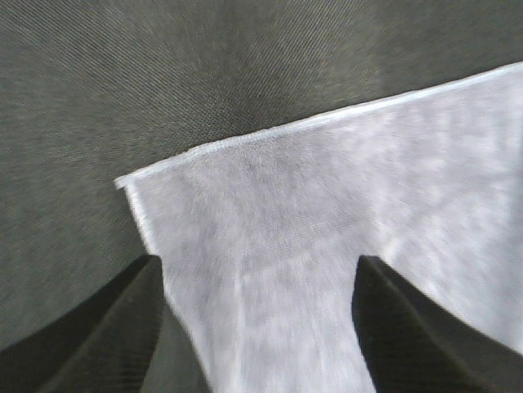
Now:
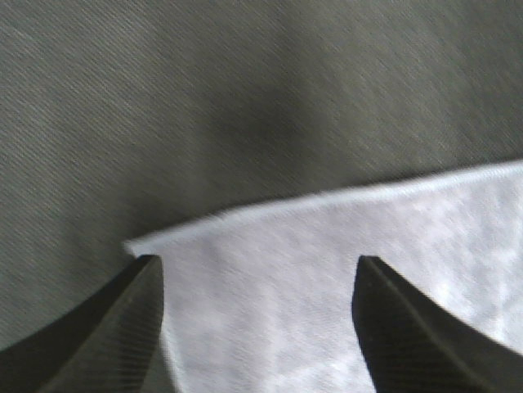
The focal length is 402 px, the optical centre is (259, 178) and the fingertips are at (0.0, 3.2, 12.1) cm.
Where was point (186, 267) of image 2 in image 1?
[163, 193]
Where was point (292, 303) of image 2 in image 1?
[251, 214]
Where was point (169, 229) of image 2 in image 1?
[148, 166]
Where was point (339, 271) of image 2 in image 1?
[288, 186]
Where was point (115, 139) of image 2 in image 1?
[99, 100]
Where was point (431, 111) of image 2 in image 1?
[355, 54]
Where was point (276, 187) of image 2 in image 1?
[231, 125]
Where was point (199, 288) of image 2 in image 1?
[174, 208]
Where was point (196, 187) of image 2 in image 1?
[168, 132]
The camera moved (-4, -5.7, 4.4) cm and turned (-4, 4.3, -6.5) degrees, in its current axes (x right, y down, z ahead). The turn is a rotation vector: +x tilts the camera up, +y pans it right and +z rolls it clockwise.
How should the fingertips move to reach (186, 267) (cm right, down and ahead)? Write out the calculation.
Same point in image 1: (163, 193)
Lens distortion: small
With the camera's turn undone = (163, 193) rotated by (4, -4.3, 6.5) degrees = (131, 152)
Disparity in y = 152 - 267 = -115 px
Pixels from centre = 152 - 178 = -26 px
Depth = (focal length · move down - pixels from centre · move ahead) / disparity = (402 · (-5.7) - (-26) · 4.4) / (-115) = (-2291.4 - (-114.4)) / (-115) = -2177 / (-115) = 18.9 cm
Right of the camera = (x - centre x) · depth / focal length = (186 - 259) · 18.9 / 402 = -3.4 cm
Down from the camera = (y - centre y) · depth / focal length = (267 - 178) · 18.9 / 402 = 4.2 cm
From the fingertips = (right, down, depth) - fingertips = (-3.4, 4.2, 18.9) - (0.0, 3.2, 12.1) = (-3.4, 1.0, 6.8) cm
Between the fingers? no
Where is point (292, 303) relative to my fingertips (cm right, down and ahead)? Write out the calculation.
Same point in image 1: (251, 214)
Lens distortion: small
With the camera's turn undone = (251, 214) rotated by (4, -4.3, 6.5) degrees = (218, 183)
Disparity in y = 183 - 303 = -120 px
Pixels from centre = 183 - 178 = 5 px
Depth = (focal length · move down - pixels from centre · move ahead) / disparity = (402 · (-5.7) - 5 · 4.4) / (-120) = (-2291.4 - 22) / (-120) = -2313.4 / (-120) = 19.3 cm
Right of the camera = (x - centre x) · depth / focal length = (292 - 259) · 19.3 / 402 = 1.6 cm
Down from the camera = (y - centre y) · depth / focal length = (303 - 178) · 19.3 / 402 = 6.0 cm
From the fingertips = (right, down, depth) - fingertips = (1.6, 6.0, 19.3) - (0.0, 3.2, 12.1) = (1.6, 2.8, 7.2) cm
Between the fingers? no
